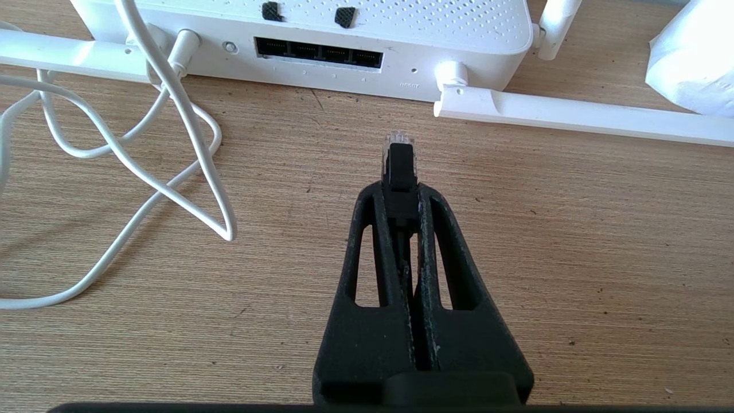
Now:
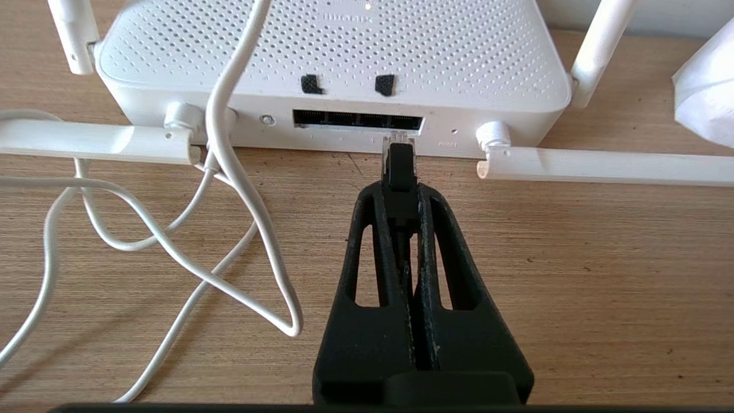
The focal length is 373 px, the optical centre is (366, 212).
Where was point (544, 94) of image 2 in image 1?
[504, 37]
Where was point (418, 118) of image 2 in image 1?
[379, 54]
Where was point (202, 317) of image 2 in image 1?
[153, 227]
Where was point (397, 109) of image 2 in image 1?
[356, 42]
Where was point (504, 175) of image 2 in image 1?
[456, 114]
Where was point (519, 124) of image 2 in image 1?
[478, 66]
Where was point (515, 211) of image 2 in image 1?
[470, 155]
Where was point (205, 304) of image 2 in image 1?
[157, 216]
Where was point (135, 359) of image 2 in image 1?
[85, 259]
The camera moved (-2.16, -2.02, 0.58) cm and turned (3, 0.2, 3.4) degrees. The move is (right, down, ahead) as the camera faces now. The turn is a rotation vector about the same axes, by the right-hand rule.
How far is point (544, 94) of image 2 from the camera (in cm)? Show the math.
Match in image 1: (504, 37)
Lens distortion: small
With the camera's turn undone = (504, 37) rotated by (-3, -0.2, -3.4) degrees = (490, 53)
Parallax in x = 490 − 544 = -54 px
Pixels from centre = 490 − 366 = 124 px
Depth = (focal length × move right − pixels from centre × move ahead) ÷ parallax = (373 × (-2.16) − 124 × 0.58) ÷ (-54) = (-805.68 − 71.92) ÷ (-54) = -877.6 ÷ (-54) = 16.3 cm
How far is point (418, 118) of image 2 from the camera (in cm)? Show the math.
Match in image 1: (379, 54)
Lens distortion: small
With the camera's turn undone = (379, 54) rotated by (-3, -0.2, -3.4) degrees = (369, 76)
Parallax in x = 369 − 418 = -49 px
Pixels from centre = 369 − 366 = 3 px
Depth = (focal length × move right − pixels from centre × move ahead) ÷ parallax = (373 × (-2.16) − 3 × 0.58) ÷ (-49) = (-805.68 − 1.74) ÷ (-49) = -807.42 ÷ (-49) = 16.5 cm
